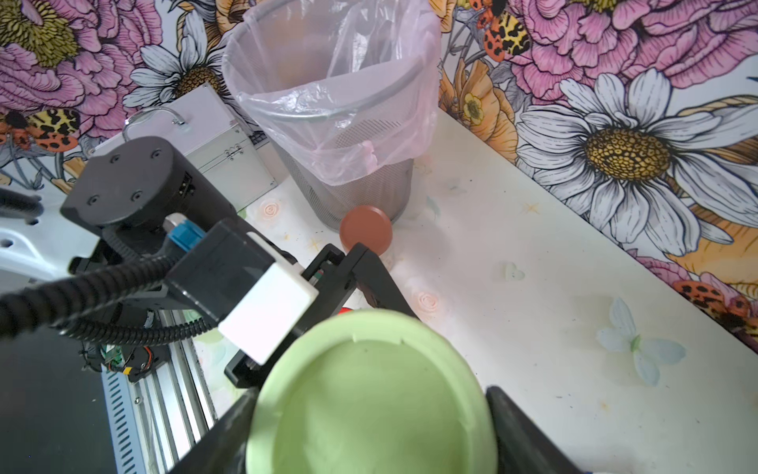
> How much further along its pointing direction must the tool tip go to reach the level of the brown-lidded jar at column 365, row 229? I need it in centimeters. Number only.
31.4
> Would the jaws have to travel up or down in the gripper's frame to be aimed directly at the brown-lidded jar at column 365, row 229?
down
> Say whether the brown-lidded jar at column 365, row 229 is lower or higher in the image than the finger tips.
higher
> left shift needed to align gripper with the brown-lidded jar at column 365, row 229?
yep
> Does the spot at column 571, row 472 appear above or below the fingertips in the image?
below
